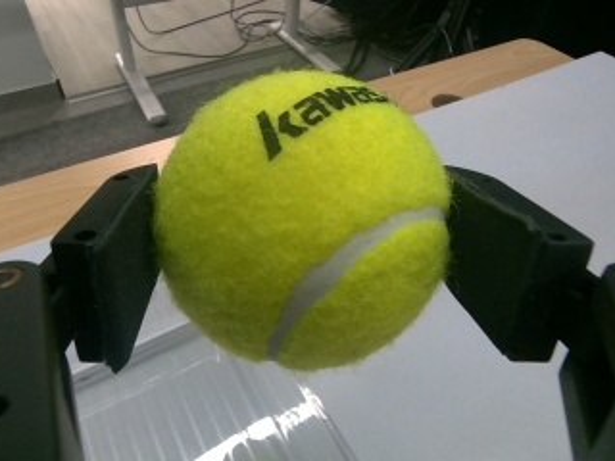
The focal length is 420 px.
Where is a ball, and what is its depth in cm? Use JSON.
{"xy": [300, 218], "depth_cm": 6.2}
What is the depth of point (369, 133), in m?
0.067
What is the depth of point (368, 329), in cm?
7.1
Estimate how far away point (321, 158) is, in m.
0.063
